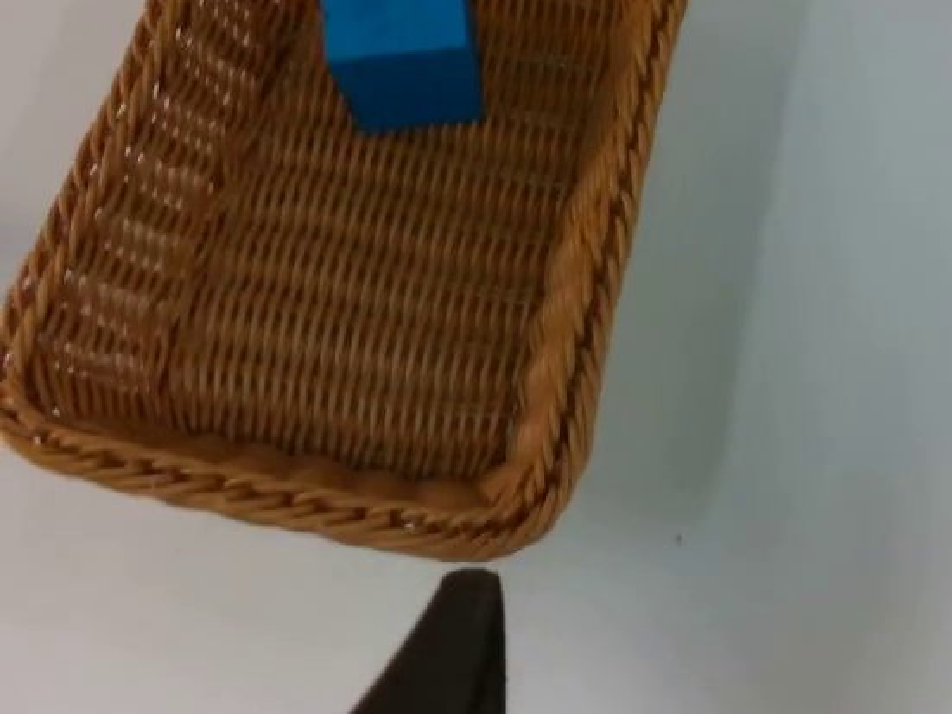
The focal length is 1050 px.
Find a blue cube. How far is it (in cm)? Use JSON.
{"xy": [398, 11], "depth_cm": 36.7}
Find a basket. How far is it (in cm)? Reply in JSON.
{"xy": [289, 318], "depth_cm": 39.0}
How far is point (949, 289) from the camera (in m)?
0.400
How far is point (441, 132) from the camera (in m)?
0.413
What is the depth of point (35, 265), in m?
0.349
